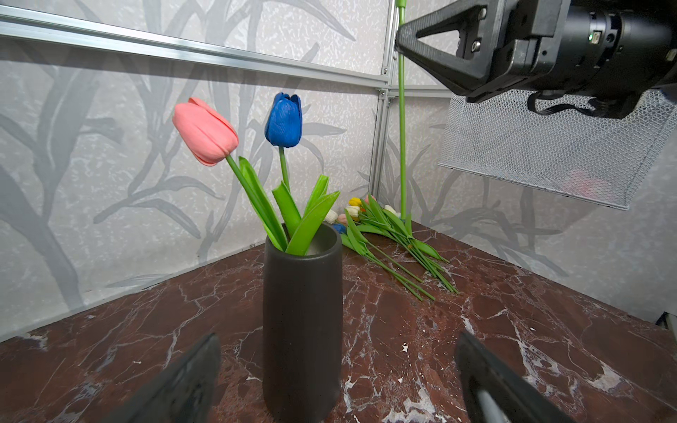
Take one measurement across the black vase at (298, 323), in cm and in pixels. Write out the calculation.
Real size ≈ 8.0 cm
Edge pixels: (263, 323), (342, 323)
Apparent size = 342 − 263 = 79 px
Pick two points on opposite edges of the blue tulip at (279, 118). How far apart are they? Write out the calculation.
Real size ≈ 2.9 cm
Edge pixels: (268, 117), (301, 122)
Apparent size = √((301 − 268)² + (122 − 117)²) = 33 px
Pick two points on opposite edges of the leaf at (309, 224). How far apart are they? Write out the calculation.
Real size ≈ 5.8 cm
Edge pixels: (293, 254), (327, 194)
Apparent size = √((327 − 293)² + (254 − 194)²) = 69 px
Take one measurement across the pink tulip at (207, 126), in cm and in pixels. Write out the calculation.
Real size ≈ 3.2 cm
Edge pixels: (185, 142), (222, 116)
Apparent size = √((222 − 185)² + (142 − 116)²) = 45 px
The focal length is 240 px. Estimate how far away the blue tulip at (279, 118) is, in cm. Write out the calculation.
Depth = focal length × real size ÷ apparent size = 240 × 2.9 ÷ 33 = 21.1 cm
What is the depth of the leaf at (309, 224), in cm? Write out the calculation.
Depth = focal length × real size ÷ apparent size = 240 × 5.8 ÷ 69 = 20.2 cm
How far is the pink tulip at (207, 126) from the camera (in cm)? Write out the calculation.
Depth = focal length × real size ÷ apparent size = 240 × 3.2 ÷ 45 = 17.1 cm
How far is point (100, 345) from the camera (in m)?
0.34
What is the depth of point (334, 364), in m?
0.26
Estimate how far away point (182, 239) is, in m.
0.51
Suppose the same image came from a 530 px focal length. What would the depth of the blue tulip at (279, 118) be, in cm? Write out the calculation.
Depth = focal length × real size ÷ apparent size = 530 × 2.9 ÷ 33 = 46.6 cm
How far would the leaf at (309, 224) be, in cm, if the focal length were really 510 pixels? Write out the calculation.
Depth = focal length × real size ÷ apparent size = 510 × 5.8 ÷ 69 = 42.9 cm
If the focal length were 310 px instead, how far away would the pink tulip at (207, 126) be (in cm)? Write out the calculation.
Depth = focal length × real size ÷ apparent size = 310 × 3.2 ÷ 45 = 22.0 cm
